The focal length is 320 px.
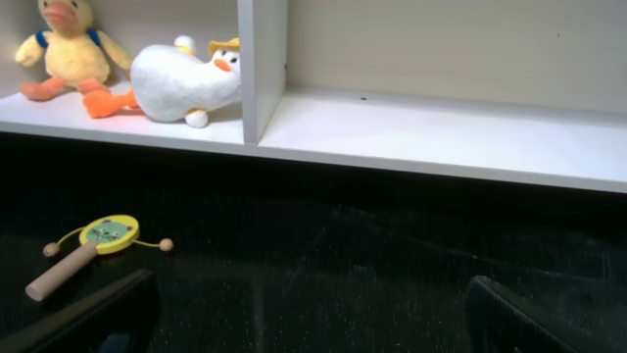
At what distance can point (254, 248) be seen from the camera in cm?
32.1

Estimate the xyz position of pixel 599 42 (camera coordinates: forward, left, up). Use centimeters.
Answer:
(40.6, -36.5, 17.4)

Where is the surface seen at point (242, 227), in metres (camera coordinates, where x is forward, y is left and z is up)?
(0.345, 0.075, -0.052)

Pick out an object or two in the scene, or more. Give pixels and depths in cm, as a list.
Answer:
- wooden handle (93, 245): 29.2 cm
- yellow plush duck (67, 49): 37.5 cm
- white plush goose (186, 83): 32.0 cm

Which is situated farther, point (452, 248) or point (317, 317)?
point (452, 248)

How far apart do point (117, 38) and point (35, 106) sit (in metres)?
0.134

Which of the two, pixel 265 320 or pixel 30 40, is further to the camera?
pixel 30 40

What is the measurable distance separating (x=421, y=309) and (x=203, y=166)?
1.062ft

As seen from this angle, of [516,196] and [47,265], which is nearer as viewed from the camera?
[47,265]

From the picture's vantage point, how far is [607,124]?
42.3 cm

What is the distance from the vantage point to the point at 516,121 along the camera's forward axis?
411 mm

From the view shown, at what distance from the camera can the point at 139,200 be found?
1.224 feet

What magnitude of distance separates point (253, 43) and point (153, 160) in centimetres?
26.5

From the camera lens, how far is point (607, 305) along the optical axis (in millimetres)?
286

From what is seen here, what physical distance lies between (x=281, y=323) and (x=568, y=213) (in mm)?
382

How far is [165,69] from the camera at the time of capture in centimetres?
31.5

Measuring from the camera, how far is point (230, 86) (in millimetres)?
328

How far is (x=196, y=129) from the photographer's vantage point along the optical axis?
0.336 m
